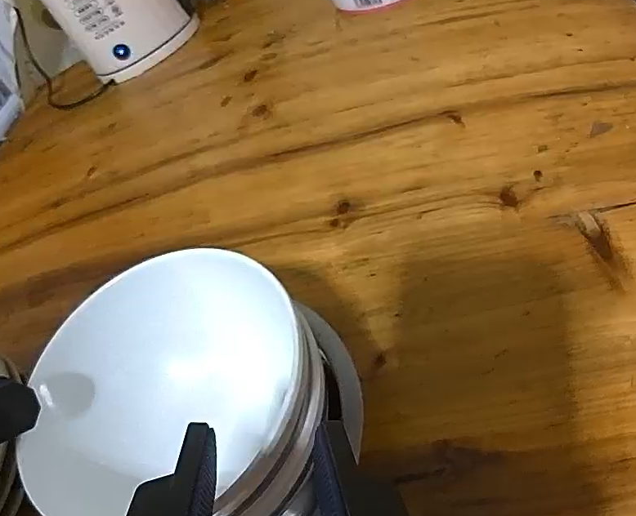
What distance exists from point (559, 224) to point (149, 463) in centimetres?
20.7

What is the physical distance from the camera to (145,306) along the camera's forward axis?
18.2 centimetres

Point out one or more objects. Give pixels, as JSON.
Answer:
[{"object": "metal bowl", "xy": [334, 374]}]

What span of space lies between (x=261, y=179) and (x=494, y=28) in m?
0.217

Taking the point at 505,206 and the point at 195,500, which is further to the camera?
the point at 505,206

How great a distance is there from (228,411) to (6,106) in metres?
0.859

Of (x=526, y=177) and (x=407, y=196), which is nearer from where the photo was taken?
(x=526, y=177)

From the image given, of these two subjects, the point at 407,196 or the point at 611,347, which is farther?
the point at 407,196

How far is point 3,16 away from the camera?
2.212ft

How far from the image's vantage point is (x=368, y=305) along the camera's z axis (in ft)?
0.765

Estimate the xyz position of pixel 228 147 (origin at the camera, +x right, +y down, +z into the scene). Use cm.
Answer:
(-6.4, -8.2, 35.7)

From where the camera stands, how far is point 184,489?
0.281 feet

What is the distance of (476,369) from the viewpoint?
19.5cm

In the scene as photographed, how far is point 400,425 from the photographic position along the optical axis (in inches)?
7.55

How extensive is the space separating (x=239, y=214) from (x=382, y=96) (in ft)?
0.419

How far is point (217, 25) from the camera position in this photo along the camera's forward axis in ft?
1.770

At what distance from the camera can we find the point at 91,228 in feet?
1.195

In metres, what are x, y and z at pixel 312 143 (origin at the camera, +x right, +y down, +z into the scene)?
(-0.003, -0.075, 0.323)
